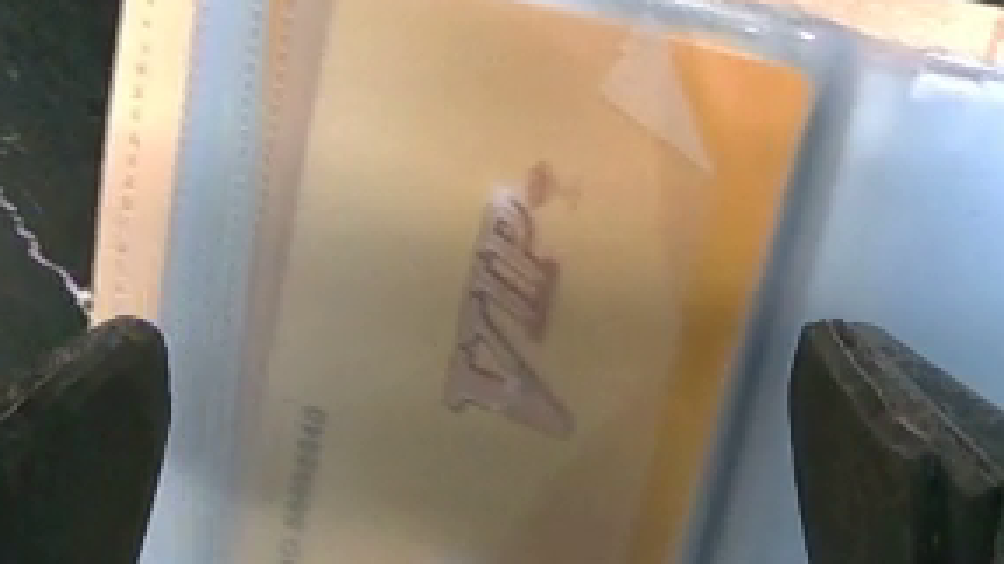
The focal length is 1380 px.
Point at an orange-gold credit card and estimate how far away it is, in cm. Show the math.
Location: (502, 320)
Endpoints: (258, 278), (729, 383)
Span in the image = sqrt((729 - 258)**2 + (383 - 278)**2) = 483 px
True span ~ 5.8 cm
Distance from the camera = focal length * true span / span in the image = 1380 * 5.8 / 483 = 16.6 cm
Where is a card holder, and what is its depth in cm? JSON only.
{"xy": [162, 78], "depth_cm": 17.0}
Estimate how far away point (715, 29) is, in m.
0.15
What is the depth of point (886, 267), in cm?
15.5
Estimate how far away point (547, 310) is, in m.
0.16
